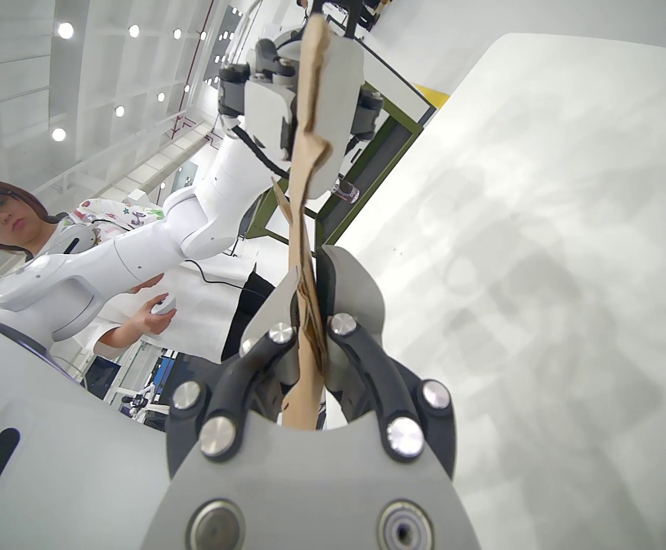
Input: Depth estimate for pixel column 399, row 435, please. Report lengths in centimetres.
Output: 5.4 centimetres
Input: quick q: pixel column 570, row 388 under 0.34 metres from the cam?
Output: yes
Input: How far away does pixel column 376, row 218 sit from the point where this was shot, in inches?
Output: 20.1 inches
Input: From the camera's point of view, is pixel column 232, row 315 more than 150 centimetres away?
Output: no
